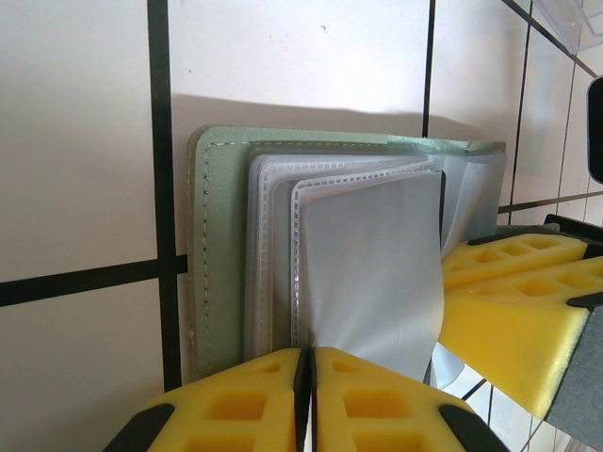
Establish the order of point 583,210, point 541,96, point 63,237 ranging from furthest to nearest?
point 583,210 → point 541,96 → point 63,237

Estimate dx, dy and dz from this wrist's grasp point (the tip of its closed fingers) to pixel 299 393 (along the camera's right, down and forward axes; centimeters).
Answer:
(-0.2, -0.2, -2.0)

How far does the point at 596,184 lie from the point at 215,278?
42.8 centimetres

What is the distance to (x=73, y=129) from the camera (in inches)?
2.47

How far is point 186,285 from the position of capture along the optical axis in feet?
0.265

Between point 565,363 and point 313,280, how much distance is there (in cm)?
7.4

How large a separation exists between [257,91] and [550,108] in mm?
233

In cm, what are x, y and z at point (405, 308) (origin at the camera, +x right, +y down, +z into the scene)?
(3.1, 2.4, 11.0)

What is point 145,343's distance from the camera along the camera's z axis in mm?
76

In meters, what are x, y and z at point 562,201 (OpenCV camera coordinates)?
(0.205, -0.021, 0.287)

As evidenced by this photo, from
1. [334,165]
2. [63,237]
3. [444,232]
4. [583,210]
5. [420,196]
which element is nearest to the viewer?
[63,237]

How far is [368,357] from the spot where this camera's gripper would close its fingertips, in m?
0.019

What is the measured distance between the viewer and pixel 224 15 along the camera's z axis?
7.9cm

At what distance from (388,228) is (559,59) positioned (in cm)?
22.2

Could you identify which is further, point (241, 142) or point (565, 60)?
point (565, 60)

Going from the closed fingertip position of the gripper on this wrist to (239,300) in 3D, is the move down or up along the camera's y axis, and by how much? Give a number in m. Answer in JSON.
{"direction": "up", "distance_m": 0.018}

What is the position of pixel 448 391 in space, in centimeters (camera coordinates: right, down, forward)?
(7.4, 8.1, 18.4)

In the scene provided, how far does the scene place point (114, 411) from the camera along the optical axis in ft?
0.241

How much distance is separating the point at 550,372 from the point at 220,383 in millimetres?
89

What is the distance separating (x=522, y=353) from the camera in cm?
10.5

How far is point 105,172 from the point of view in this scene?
0.067 meters

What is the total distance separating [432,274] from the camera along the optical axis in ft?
0.388

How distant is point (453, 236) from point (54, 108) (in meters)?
0.130

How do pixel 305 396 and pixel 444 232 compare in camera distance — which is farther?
pixel 444 232

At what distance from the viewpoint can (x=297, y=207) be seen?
0.271ft

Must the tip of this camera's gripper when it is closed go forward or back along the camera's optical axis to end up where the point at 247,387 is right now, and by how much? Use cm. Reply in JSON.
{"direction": "back", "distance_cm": 2.4}

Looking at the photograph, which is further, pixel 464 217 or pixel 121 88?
pixel 464 217
